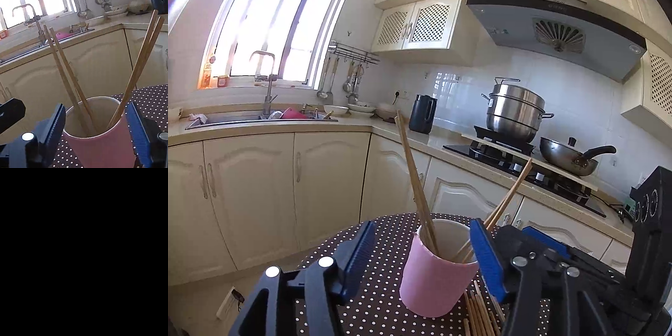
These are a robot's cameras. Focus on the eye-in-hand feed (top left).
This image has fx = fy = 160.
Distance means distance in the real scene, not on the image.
- Next, the distance between point [131, 68] and point [45, 116]. No need to be exact.
- Estimated: 67 cm.
- Checking: how far is point [6, 71] from my camera right now? No need to be exact.
- 87 cm or so.
- what depth is the pink cup at pixel [103, 154] at
No need to be exact.
- About 18 cm from the camera.
- Compute the depth of point [45, 116] in camera coordinates. No need to be exact.
- Looks like 103 cm.
- Which is closer to the camera if you compare point [118, 30] and point [38, 43]?
- point [118, 30]
- Please tell me the depth of point [45, 74] as seen from the camera. No need to be exact.
- 94 cm or so.
- Out of point [131, 68] and point [138, 23], which one is the farther away?
- The farther one is point [131, 68].
- What's the distance between the pink cup at pixel [103, 154] and point [118, 30]? No need to be exact.
- Looks like 92 cm.
